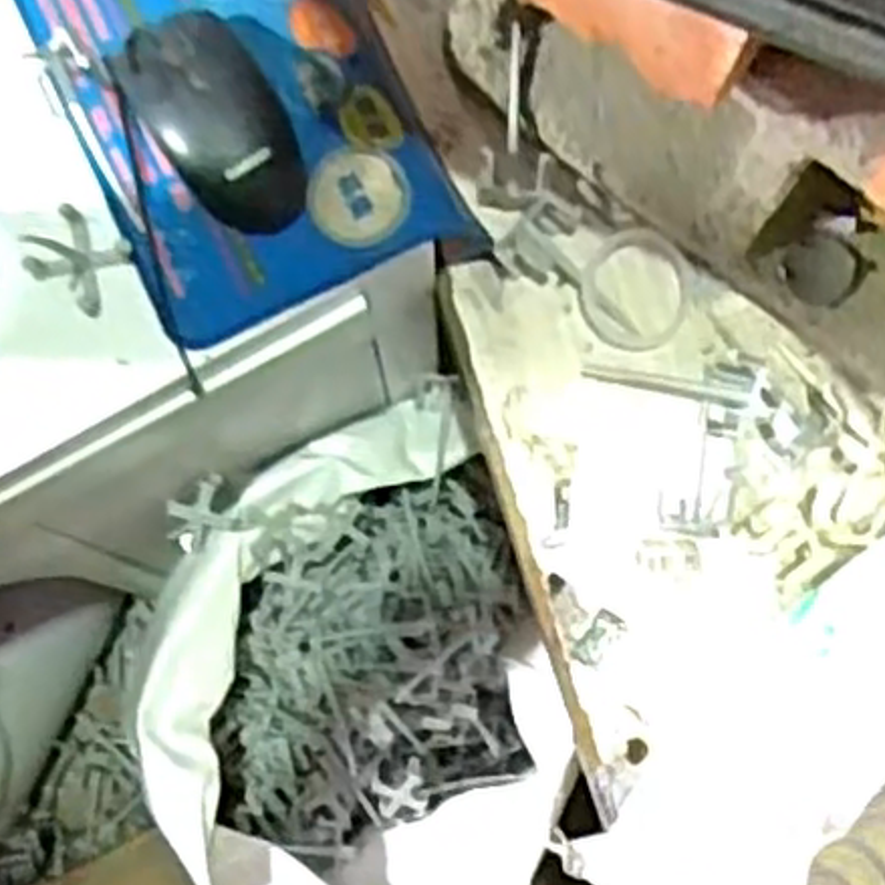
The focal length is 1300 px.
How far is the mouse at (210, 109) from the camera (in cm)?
63.4
